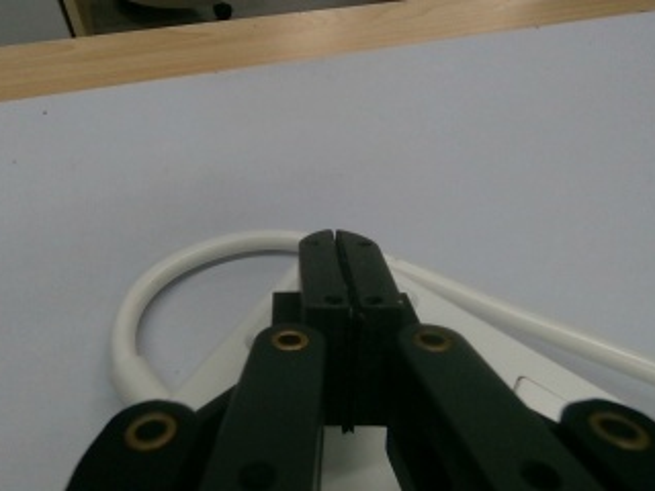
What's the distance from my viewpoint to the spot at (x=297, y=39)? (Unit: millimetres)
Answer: 289 mm.
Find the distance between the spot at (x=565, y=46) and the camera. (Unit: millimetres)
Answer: 273 mm.
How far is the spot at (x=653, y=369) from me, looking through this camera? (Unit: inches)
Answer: 5.2 in.
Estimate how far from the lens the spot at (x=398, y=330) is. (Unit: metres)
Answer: 0.076 m.
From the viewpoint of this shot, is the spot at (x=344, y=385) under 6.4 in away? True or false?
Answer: True.
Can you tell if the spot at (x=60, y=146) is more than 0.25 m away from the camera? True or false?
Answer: False.
